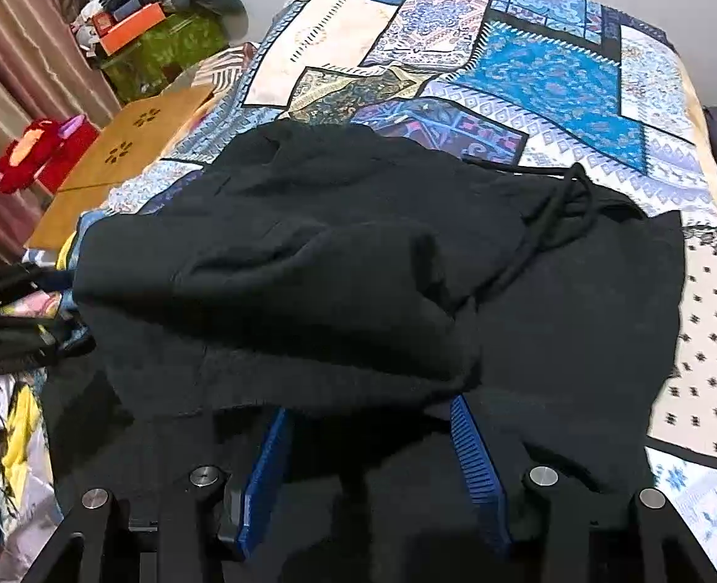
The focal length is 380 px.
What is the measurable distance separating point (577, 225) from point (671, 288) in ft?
0.278

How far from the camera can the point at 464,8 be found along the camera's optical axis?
1.611 feet

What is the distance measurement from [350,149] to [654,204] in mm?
303

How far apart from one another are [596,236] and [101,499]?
30.8 centimetres

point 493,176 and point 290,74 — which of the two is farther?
point 290,74

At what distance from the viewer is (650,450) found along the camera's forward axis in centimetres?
13.9

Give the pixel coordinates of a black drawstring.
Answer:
(561, 215)

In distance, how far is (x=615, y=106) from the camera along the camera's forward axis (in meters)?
0.384

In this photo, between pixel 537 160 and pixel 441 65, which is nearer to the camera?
pixel 537 160

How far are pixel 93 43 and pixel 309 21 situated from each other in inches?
54.39

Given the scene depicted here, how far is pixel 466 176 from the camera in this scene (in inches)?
10.99

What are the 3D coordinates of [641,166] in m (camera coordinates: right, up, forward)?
(0.320, 0.146, 0.327)

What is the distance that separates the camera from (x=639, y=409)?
15.1cm

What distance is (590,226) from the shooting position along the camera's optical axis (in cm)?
24.6

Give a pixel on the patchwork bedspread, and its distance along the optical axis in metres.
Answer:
(555, 67), 0.434 metres

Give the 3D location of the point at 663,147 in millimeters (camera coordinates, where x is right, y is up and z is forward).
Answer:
(380, 187, 337)

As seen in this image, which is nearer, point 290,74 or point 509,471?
point 509,471

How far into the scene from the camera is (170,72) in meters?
1.040

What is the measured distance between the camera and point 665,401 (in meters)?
0.153
